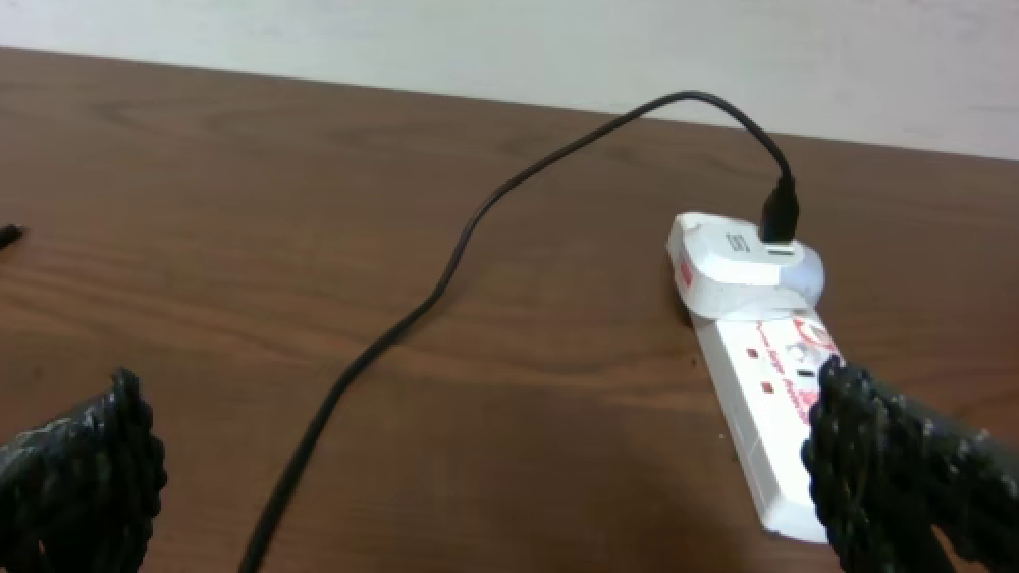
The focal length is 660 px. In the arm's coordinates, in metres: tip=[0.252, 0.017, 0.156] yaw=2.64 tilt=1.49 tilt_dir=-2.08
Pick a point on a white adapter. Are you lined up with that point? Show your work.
White adapter: pixel (748, 280)
Going straight down, the gripper lands: below the image
Gap right in the image ≈ 0.142 m
Gap up in the image ≈ 0.199 m
Image right, in the arm's axes = (cos(yaw), sin(yaw)) = (cos(2.64), sin(2.64)) = (-0.877, 0.481)
Image up, in the arm's axes = (-sin(yaw), cos(yaw)) = (-0.481, -0.877)
Move = gap right × image right + gap up × image up = 0.142 × (-0.877, 0.481) + 0.199 × (-0.481, -0.877) = (-0.220, -0.106) m
Target = tip + move = (0.252, 0.017) + (-0.220, -0.106) = (0.032, -0.089) m
Length of the move = √((-0.220)² + (-0.106)²) = 0.244 m
Lined up (within 0.02 m)? 0.244 ≥ 0.02, so no
